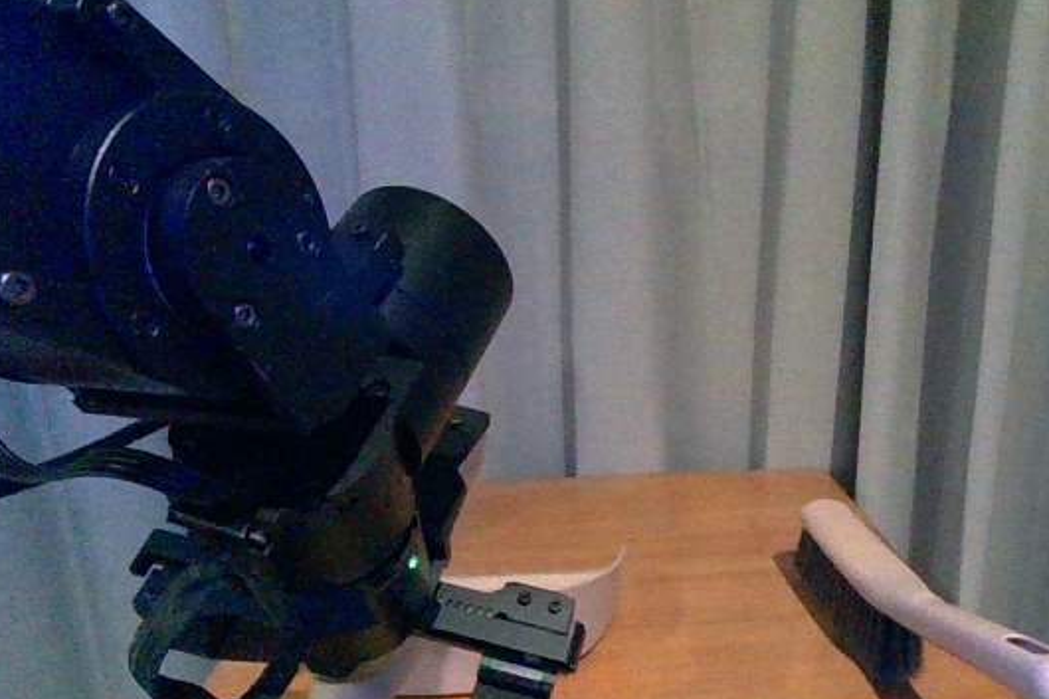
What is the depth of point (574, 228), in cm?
74.6
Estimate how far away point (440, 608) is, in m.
0.29
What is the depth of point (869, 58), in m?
0.70
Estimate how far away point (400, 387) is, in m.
0.22
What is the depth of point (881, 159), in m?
0.67
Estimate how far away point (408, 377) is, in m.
0.22
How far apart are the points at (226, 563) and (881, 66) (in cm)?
69.7
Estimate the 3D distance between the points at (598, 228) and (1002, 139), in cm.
36.6
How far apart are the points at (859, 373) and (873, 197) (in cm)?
15.9
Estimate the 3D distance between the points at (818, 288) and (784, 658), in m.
0.40
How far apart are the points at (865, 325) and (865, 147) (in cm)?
15.6
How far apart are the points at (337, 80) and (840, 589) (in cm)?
65.2
